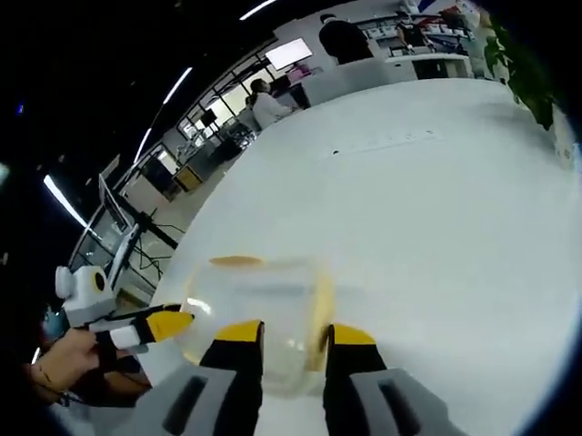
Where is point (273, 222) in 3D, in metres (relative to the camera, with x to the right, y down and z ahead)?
(-0.034, -0.016, 0.330)

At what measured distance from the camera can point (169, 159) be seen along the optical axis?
4633mm

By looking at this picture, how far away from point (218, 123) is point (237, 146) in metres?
1.258

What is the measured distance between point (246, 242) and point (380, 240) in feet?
0.740

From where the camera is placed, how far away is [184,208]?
140.45 inches

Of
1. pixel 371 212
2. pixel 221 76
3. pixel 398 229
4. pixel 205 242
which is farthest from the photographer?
pixel 221 76

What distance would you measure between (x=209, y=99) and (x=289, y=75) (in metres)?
3.114

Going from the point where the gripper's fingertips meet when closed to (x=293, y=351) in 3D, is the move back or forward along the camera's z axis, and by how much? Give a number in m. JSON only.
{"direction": "forward", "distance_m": 0.032}

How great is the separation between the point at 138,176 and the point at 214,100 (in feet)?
10.294

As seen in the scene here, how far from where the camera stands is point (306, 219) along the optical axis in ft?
0.945

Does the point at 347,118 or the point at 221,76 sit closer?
the point at 347,118

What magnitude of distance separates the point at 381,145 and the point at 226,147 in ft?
15.131

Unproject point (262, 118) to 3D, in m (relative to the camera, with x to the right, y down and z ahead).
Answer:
(-0.336, -1.245, 1.825)

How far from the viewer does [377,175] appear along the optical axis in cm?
26.5

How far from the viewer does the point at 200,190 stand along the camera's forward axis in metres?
3.680

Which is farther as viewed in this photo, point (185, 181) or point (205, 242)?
point (185, 181)

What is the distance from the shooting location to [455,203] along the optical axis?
0.549ft

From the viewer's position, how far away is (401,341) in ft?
0.416

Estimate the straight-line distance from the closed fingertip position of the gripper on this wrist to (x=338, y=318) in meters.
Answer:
0.066

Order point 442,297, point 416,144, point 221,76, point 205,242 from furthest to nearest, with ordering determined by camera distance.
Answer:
1. point 221,76
2. point 205,242
3. point 416,144
4. point 442,297

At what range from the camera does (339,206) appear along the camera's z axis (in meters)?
0.269

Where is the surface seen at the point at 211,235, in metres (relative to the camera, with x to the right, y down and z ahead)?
(-0.196, 0.011, 0.431)

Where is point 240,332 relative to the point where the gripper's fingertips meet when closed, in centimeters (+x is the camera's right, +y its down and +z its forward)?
(-3.9, 0.0, -3.8)

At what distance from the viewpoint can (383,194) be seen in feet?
0.781

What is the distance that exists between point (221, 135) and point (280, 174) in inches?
185.35

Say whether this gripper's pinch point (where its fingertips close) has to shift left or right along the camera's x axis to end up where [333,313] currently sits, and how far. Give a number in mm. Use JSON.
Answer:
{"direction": "right", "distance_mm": 30}

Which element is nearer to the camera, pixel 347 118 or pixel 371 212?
pixel 371 212
